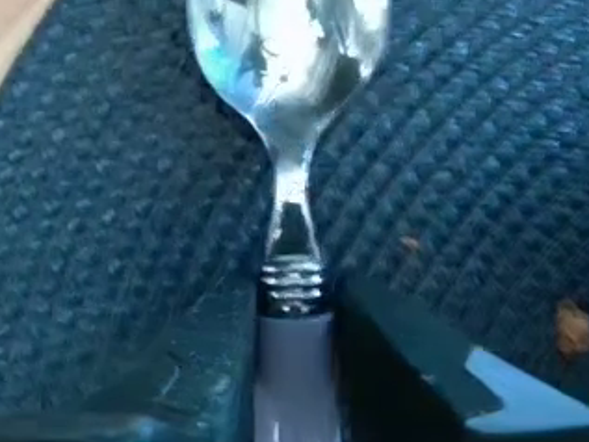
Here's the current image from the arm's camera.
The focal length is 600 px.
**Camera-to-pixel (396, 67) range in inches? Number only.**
4.4

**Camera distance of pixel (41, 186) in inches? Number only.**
4.1

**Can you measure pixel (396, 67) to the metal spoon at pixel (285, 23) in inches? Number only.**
0.9

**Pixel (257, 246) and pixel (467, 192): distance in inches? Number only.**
1.6

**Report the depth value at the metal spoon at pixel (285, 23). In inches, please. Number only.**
4.0

